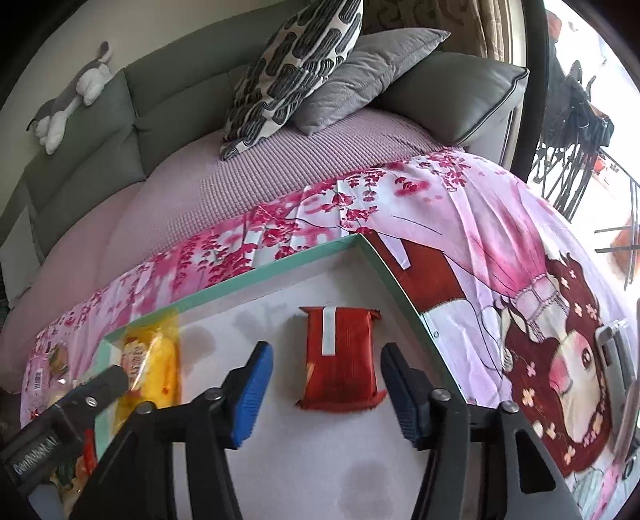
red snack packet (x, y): (340, 355)
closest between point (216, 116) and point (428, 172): Point (428, 172)
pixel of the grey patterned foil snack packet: Not visible
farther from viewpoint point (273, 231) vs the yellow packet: Point (273, 231)
